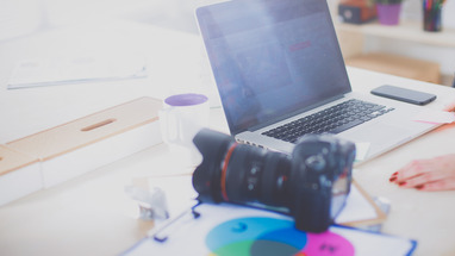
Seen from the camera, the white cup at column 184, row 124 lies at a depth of 1.3 m.
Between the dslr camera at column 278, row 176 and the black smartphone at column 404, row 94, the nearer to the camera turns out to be the dslr camera.
